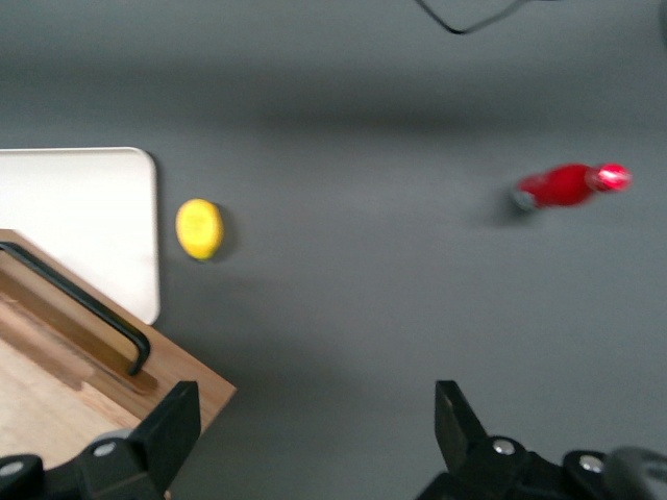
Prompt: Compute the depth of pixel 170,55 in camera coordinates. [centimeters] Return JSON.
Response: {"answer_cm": 58.4}

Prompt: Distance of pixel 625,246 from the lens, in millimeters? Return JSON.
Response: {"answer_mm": 599}

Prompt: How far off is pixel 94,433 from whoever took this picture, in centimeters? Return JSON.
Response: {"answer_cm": 28.0}

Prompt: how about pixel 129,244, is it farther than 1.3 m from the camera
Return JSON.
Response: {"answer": false}

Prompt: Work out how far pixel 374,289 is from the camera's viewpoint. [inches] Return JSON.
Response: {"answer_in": 23.6}

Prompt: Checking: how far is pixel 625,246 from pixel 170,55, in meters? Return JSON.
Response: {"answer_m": 0.735}

